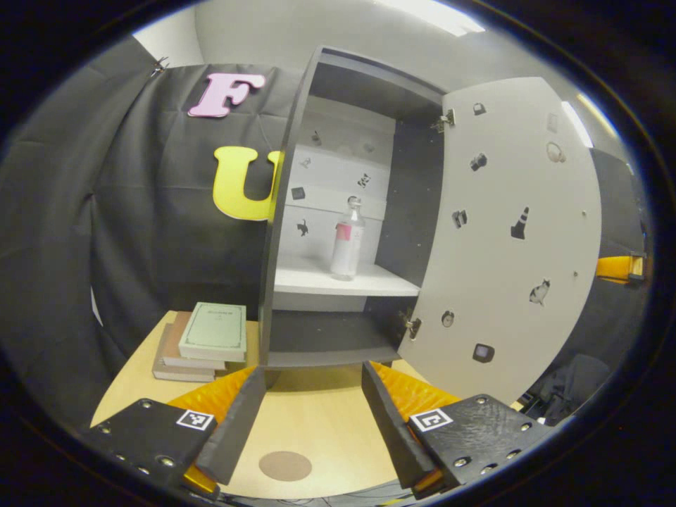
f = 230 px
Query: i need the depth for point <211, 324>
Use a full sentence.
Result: The camera is separated from point <211, 324> by 0.54m.
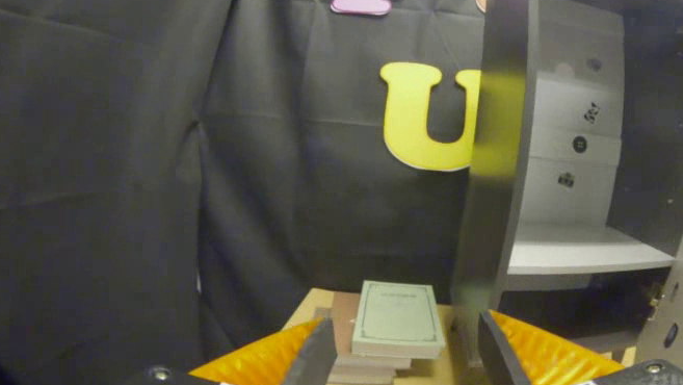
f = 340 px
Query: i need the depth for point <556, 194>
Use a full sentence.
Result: The camera is separated from point <556, 194> by 0.66m.
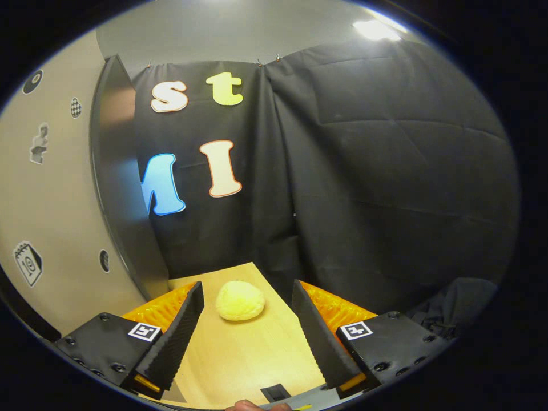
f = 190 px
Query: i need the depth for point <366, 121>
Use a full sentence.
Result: The camera is separated from point <366, 121> by 0.54m.
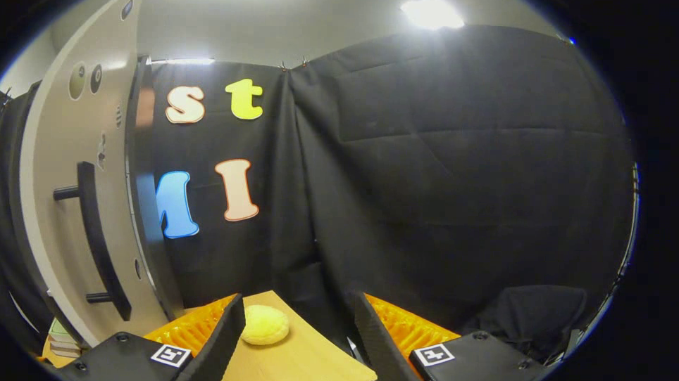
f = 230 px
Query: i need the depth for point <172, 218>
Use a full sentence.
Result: The camera is separated from point <172, 218> by 0.70m.
